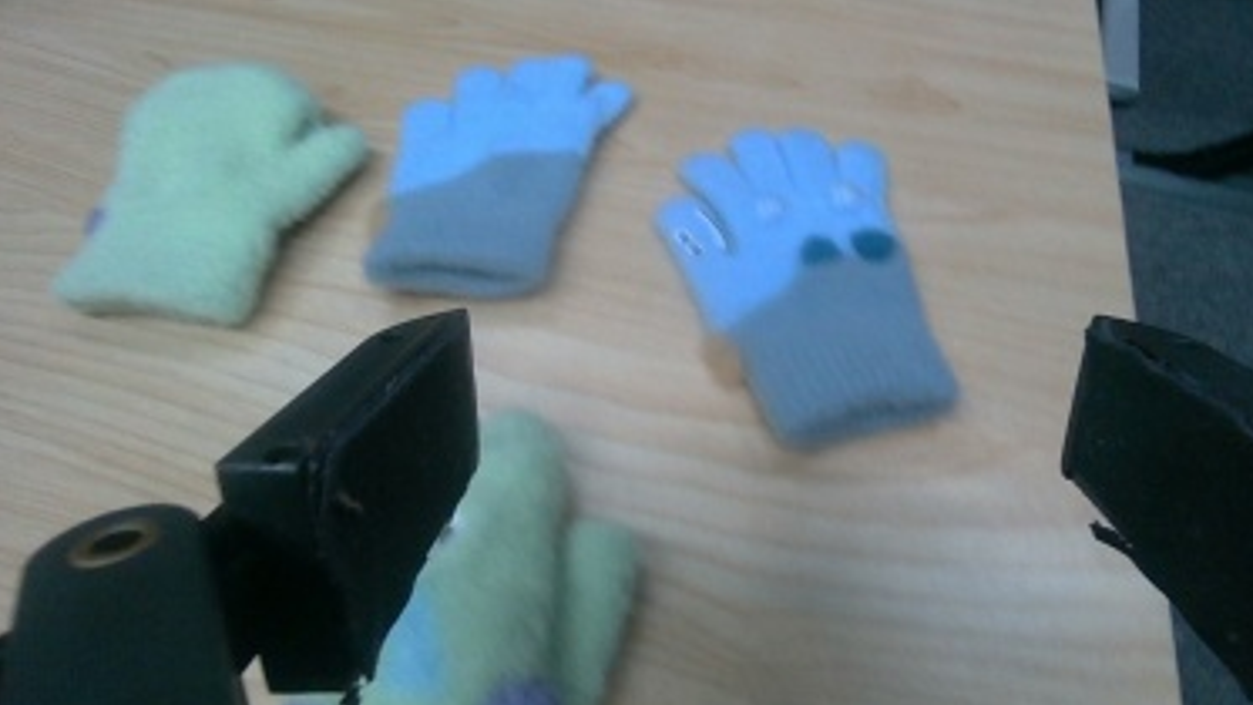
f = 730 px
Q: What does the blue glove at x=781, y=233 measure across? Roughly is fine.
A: 7 centimetres
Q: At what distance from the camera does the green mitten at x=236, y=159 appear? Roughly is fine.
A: 25 centimetres
